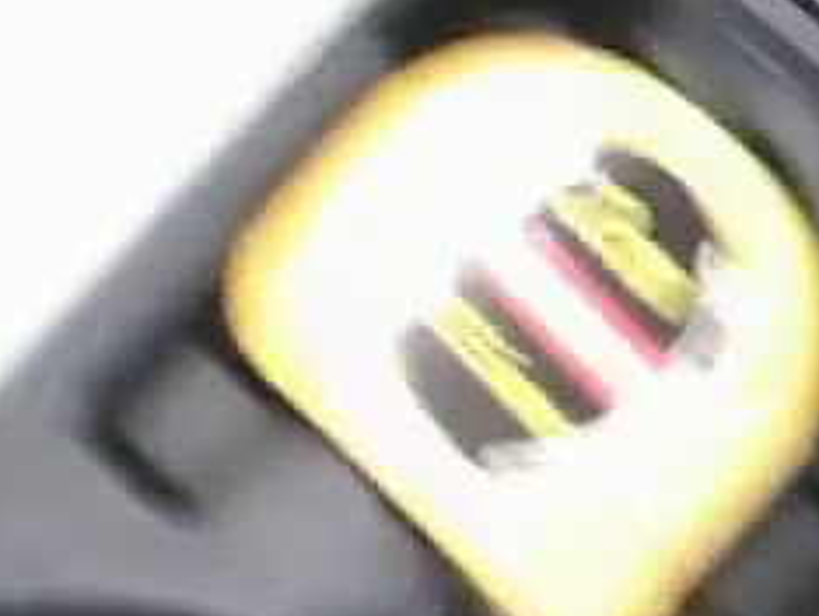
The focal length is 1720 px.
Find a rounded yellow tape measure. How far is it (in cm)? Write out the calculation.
Pixel: (533, 285)
Opposite edges: (354, 112), (757, 516)
Size in pixels = √((757 − 354)² + (516 − 112)²) = 571 px
True size ≈ 6.7 cm
Depth = focal length × true size ÷ size in pixels = 1720 × 6.7 ÷ 571 = 20.2 cm
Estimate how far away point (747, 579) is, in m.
0.194
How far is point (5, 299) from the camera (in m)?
0.236
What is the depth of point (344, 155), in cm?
20.8
